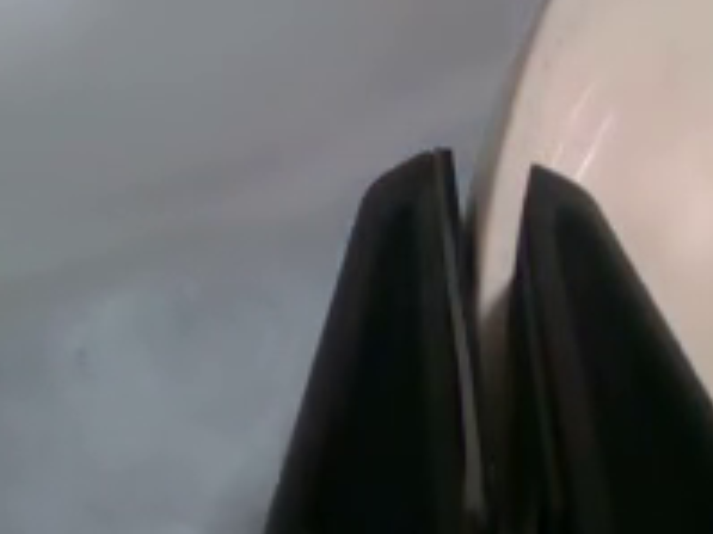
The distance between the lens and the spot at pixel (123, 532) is 0.72m.
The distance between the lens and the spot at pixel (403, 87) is 0.44m.
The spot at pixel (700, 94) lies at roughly 0.17m from the camera.
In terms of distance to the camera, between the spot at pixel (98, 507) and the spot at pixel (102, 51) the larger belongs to the spot at pixel (98, 507).
